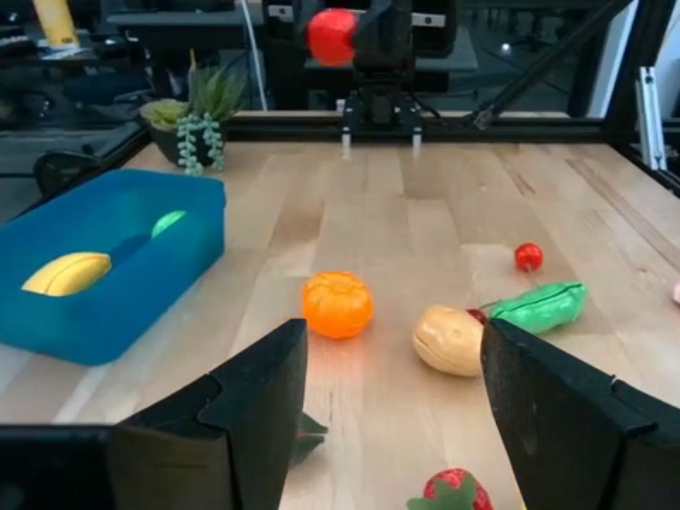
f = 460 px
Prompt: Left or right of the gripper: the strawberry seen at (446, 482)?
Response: right

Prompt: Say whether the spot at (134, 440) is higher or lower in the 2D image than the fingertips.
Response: lower

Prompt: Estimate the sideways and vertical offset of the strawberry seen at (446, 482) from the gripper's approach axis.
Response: 3.2 cm right / 11.4 cm down

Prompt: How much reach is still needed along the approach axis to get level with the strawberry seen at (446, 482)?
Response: ~6.8 cm

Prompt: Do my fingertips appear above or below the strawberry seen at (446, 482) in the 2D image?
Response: above

